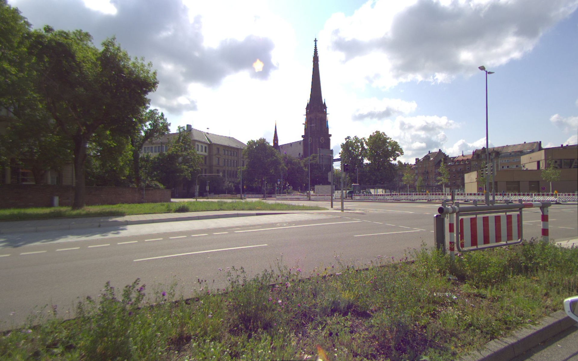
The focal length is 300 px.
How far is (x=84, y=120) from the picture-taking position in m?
19.4

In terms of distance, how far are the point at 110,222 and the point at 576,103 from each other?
1689 cm

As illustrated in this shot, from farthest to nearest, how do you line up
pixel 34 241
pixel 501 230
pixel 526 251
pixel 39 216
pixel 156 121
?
pixel 156 121, pixel 39 216, pixel 34 241, pixel 501 230, pixel 526 251

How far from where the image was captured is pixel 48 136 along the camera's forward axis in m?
29.0

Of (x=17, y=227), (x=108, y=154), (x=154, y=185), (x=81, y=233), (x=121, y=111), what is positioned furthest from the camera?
(x=154, y=185)

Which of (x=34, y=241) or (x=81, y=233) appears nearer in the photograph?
(x=34, y=241)

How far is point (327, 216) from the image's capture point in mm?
13895

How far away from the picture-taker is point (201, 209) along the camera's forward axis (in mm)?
16638

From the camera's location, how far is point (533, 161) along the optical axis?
48799 mm

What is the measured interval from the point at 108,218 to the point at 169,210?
11.8 ft

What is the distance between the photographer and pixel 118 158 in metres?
35.2

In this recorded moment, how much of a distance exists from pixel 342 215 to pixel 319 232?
17.9 feet

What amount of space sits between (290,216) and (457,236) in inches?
386

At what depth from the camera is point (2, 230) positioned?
10.7 metres

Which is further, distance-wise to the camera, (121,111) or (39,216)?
(121,111)

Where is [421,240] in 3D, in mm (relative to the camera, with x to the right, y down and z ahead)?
(3502, 1501, 7953)

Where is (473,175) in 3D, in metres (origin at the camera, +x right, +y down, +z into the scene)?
(26.49, -0.99, 43.09)

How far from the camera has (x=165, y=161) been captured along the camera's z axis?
5699cm

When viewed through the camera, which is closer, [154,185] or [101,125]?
[101,125]

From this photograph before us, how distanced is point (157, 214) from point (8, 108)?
122 feet

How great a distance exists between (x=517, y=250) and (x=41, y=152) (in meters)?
34.9

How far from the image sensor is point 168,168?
56.2m

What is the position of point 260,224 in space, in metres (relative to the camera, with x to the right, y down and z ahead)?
(-1.21, 1.57, 11.60)
